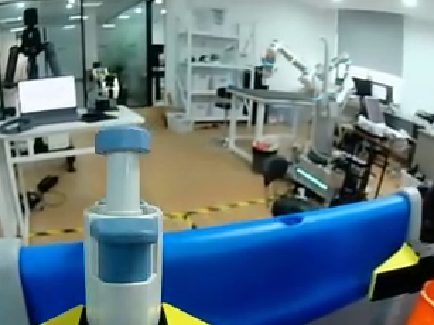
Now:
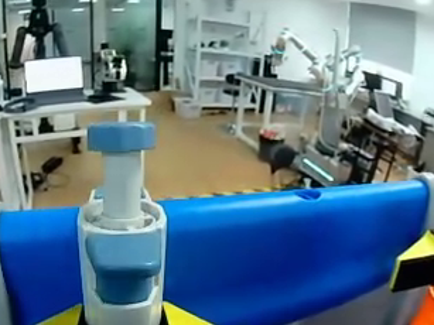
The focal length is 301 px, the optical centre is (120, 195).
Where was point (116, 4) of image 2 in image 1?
[107, 21]
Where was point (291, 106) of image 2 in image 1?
[283, 117]
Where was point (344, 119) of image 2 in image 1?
[336, 127]
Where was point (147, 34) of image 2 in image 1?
[138, 50]
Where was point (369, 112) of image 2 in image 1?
[360, 119]
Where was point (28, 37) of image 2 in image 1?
[21, 56]
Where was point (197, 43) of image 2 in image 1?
[187, 57]
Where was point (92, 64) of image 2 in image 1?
[85, 81]
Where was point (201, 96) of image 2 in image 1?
[193, 111]
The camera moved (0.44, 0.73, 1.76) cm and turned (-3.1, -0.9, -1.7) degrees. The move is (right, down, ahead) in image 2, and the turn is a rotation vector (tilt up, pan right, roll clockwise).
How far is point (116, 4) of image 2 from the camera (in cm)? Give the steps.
In image 1: (107, 21)
Lens distortion: too large to triangulate
Estimated depth: about 475.4 cm
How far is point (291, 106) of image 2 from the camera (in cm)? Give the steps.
In image 1: (283, 117)
Lens distortion: too large to triangulate
Estimated depth: about 459.5 cm
